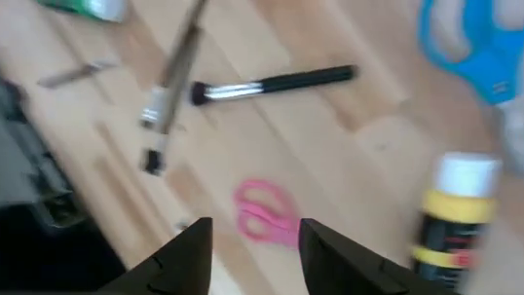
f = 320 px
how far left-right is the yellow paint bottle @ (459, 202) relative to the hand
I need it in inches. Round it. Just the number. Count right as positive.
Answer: 5
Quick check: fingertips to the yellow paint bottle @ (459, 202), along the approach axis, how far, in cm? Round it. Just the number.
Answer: 7
